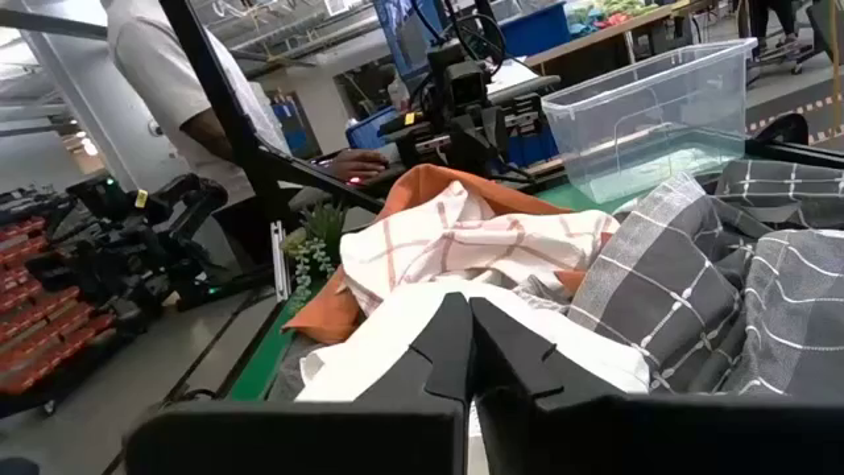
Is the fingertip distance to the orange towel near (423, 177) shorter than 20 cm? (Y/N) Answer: N
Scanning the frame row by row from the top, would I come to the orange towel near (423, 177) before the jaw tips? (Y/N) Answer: Y
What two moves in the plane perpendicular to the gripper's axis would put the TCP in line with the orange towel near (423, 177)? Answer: 1.5 cm to the left, 4.6 cm down
